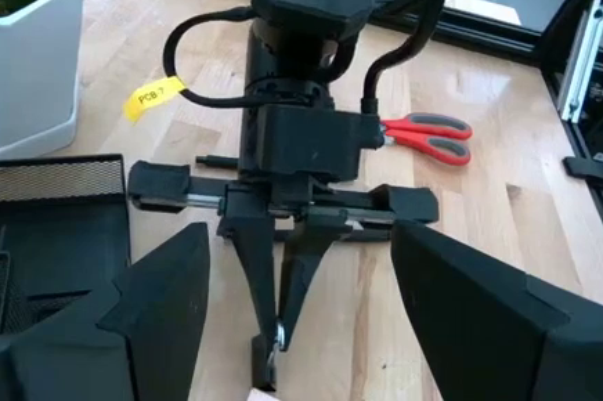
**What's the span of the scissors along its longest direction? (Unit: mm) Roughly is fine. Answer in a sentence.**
That's around 80 millimetres.

